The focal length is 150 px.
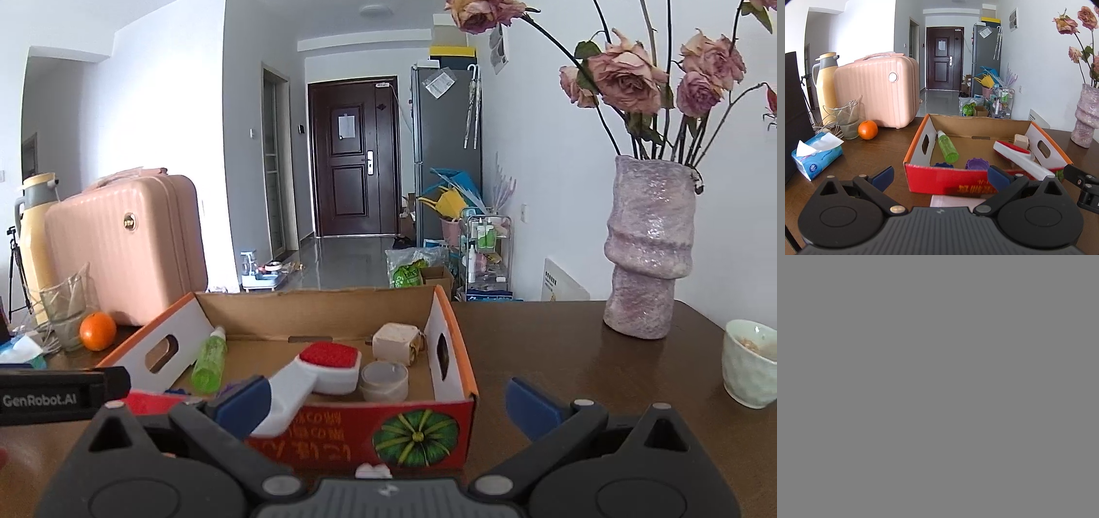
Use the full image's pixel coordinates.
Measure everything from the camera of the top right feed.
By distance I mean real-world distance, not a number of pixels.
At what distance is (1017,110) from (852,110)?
179.9 cm

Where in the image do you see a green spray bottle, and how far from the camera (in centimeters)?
(947, 147), 34.0 centimeters

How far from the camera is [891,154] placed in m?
0.357

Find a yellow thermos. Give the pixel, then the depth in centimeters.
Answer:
(826,86), 43.0 centimeters

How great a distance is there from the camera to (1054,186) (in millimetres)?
69

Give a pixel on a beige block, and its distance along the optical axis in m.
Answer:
(1021, 140), 0.363 m

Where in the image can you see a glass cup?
[848, 122]

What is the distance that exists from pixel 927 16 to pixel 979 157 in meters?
4.909

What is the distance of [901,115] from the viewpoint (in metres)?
0.444

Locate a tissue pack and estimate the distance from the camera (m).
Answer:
(817, 156), 0.253 m

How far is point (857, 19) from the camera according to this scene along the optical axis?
198.2 cm

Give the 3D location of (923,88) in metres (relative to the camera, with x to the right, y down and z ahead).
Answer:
(-0.583, -1.370, 4.609)

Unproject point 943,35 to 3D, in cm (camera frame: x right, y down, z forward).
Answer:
(5.1, -294.2, 387.7)

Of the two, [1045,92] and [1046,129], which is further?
[1045,92]

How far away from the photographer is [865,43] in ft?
7.305

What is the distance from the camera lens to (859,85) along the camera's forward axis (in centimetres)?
40.5

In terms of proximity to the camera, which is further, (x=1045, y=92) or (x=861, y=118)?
(x=1045, y=92)

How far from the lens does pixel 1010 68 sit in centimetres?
193.2

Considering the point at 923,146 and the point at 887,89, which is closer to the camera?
the point at 923,146

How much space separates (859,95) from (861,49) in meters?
2.738

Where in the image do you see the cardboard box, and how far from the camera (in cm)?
(981, 184), 22.4 cm

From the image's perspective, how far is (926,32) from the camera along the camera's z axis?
386.6cm

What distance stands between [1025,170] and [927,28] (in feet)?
16.145
